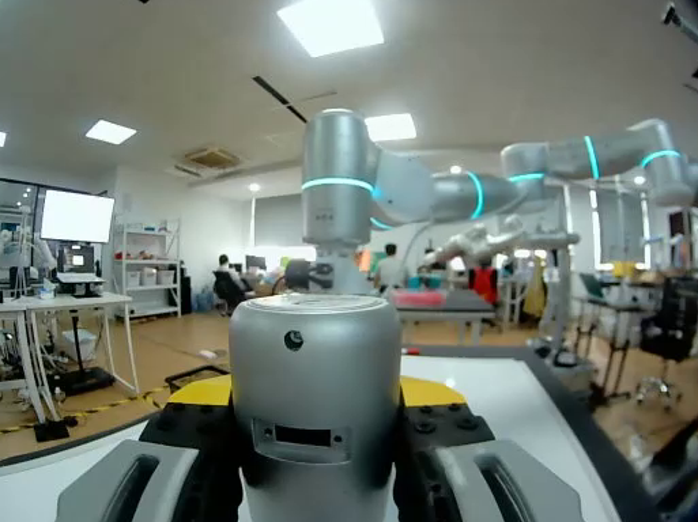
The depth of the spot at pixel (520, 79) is 1.92 m.
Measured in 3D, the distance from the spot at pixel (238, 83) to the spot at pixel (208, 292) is 4.18 m.
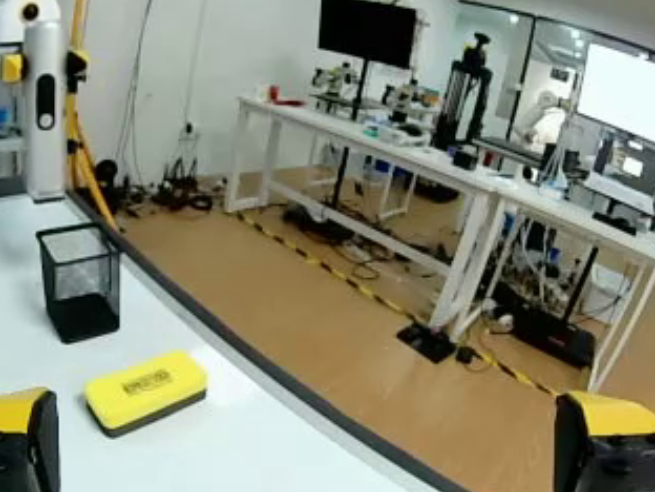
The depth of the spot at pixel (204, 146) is 3.09 m.
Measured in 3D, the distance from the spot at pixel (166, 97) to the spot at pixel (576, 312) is 2.97 m.
